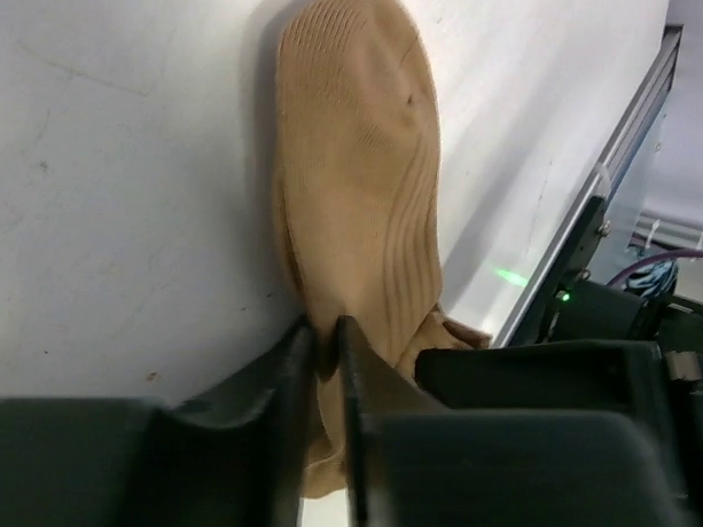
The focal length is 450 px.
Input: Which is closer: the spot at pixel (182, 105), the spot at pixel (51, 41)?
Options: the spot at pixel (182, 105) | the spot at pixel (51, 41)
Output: the spot at pixel (51, 41)
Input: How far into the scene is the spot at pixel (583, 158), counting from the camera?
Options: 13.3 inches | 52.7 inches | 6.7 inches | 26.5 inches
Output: 13.3 inches
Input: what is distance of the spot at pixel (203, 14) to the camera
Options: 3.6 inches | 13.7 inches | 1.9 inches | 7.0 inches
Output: 3.6 inches
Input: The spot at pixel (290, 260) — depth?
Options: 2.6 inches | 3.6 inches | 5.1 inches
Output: 5.1 inches
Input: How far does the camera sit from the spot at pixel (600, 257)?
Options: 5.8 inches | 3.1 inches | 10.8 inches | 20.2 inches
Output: 20.2 inches
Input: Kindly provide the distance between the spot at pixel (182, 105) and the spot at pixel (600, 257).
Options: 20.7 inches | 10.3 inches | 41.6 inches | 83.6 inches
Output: 20.7 inches
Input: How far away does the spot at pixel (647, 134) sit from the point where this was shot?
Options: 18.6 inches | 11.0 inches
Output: 18.6 inches
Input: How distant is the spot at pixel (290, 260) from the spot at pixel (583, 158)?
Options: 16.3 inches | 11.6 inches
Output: 11.6 inches
